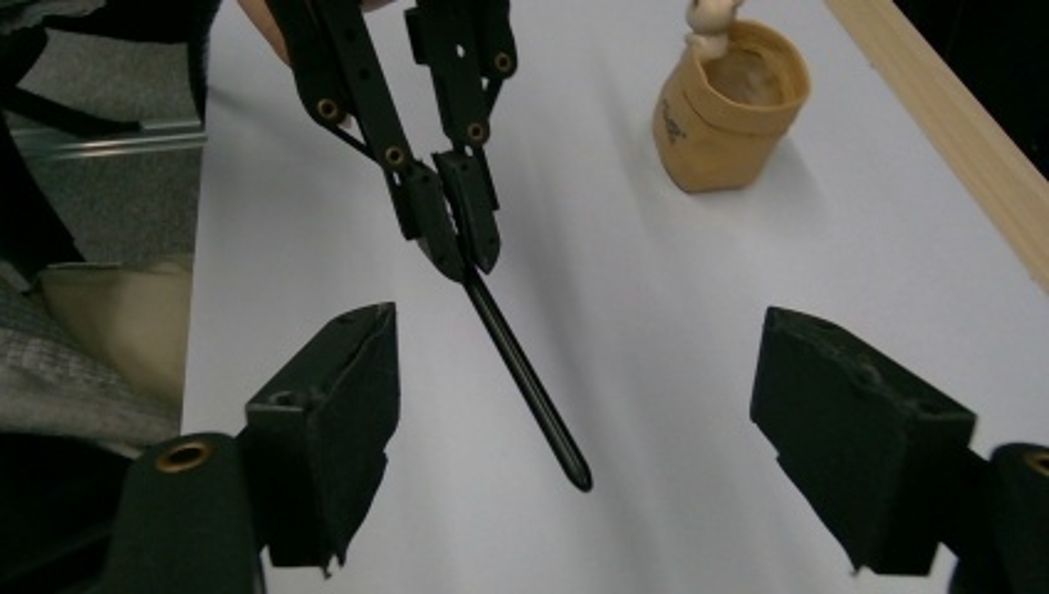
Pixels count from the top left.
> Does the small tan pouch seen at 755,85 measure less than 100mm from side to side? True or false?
True.
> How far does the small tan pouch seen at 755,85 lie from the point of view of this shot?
About 340mm.
